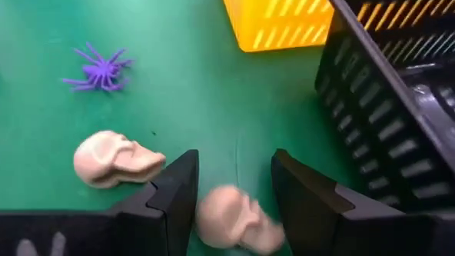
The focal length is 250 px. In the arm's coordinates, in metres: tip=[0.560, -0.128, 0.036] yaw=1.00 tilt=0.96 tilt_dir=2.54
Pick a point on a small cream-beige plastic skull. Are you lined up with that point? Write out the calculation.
Small cream-beige plastic skull: at (232, 214)
Where the gripper would land, going straight down: (234, 167)
Error right in the image ≈ -0.003 m
Error up in the image ≈ -0.023 m
Image right, in the arm's axes = (cos(yaw), sin(yaw)) = (cos(1.00), sin(1.00)) = (0.540, 0.841)
Image up, in the arm's axes = (-sin(yaw), cos(yaw)) = (-0.841, 0.540)
Move = error right × image right + error up × image up = -0.003 × (0.540, 0.841) + (-0.023) × (-0.841, 0.540) = (0.018, -0.015) m
New position = tip + move = (0.560, -0.128) + (0.018, -0.015) = (0.578, -0.143) m
Length of the move = √(0.018² + (-0.015)²) = 0.023 m
Lined up (within 0.02 m)? 0.023 ≥ 0.02, so no
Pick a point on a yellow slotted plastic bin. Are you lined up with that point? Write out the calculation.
Yellow slotted plastic bin: at (287, 14)
Where the gripper would land, going straight down: (234, 167)
Error right in the image ≈ 0.027 m
Error up in the image ≈ 0.071 m
Image right, in the arm's axes = (cos(yaw), sin(yaw)) = (cos(1.00), sin(1.00)) = (0.540, 0.841)
Image up, in the arm's axes = (-sin(yaw), cos(yaw)) = (-0.841, 0.540)
Move = error right × image right + error up × image up = 0.027 × (0.540, 0.841) + 0.071 × (-0.841, 0.540) = (-0.045, 0.061) m
New position = tip + move = (0.560, -0.128) + (-0.045, 0.061) = (0.515, -0.067) m
Length of the move = √((-0.045)² + 0.061²) = 0.076 m
Lined up (within 0.02 m)? 0.076 ≥ 0.02, so no
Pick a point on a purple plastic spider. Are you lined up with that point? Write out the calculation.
Purple plastic spider: at (100, 71)
Where the gripper would land, going straight down: (234, 167)
Error right in the image ≈ -0.068 m
Error up in the image ≈ 0.047 m
Image right, in the arm's axes = (cos(yaw), sin(yaw)) = (cos(1.00), sin(1.00)) = (0.540, 0.841)
Image up, in the arm's axes = (-sin(yaw), cos(yaw)) = (-0.841, 0.540)
Move = error right × image right + error up × image up = -0.068 × (0.540, 0.841) + 0.047 × (-0.841, 0.540) = (-0.076, -0.032) m
New position = tip + move = (0.560, -0.128) + (-0.076, -0.032) = (0.484, -0.160) m
Length of the move = √((-0.076)² + (-0.032)²) = 0.082 m
Lined up (within 0.02 m)? 0.082 ≥ 0.02, so no
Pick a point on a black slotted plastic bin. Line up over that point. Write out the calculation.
Black slotted plastic bin: at (393, 79)
Where the gripper would land, going straight down: (234, 167)
Error right in the image ≈ 0.046 m
Error up in the image ≈ 0.009 m
Image right, in the arm's axes = (cos(yaw), sin(yaw)) = (cos(1.00), sin(1.00)) = (0.540, 0.841)
Image up, in the arm's axes = (-sin(yaw), cos(yaw)) = (-0.841, 0.540)
Move = error right × image right + error up × image up = 0.046 × (0.540, 0.841) + 0.009 × (-0.841, 0.540) = (0.017, 0.044) m
New position = tip + move = (0.560, -0.128) + (0.017, 0.044) = (0.577, -0.084) m
Length of the move = √(0.017² + 0.044²) = 0.047 m
Already lined up (within 0.02 m)? 0.047 ≥ 0.02, so no
